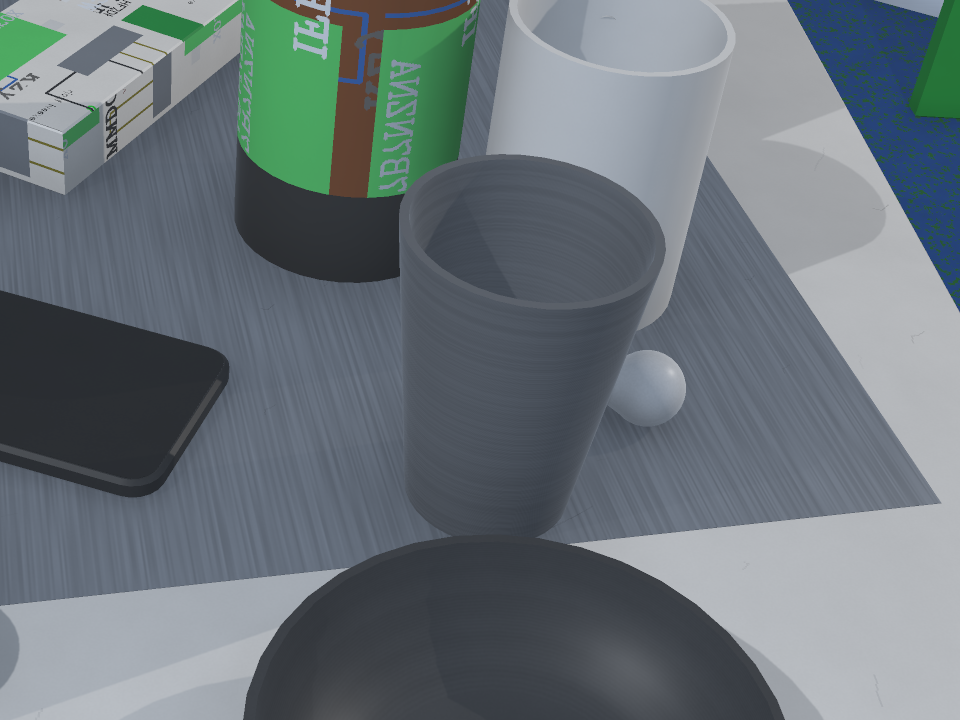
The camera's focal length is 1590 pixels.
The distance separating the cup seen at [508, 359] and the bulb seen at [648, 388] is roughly eleven centimetres.
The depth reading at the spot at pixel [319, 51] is fifty-six centimetres.
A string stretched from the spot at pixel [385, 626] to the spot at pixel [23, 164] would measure twenty-eight centimetres.
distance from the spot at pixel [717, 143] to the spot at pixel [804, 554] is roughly twenty-six centimetres
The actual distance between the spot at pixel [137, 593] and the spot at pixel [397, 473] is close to ten centimetres.
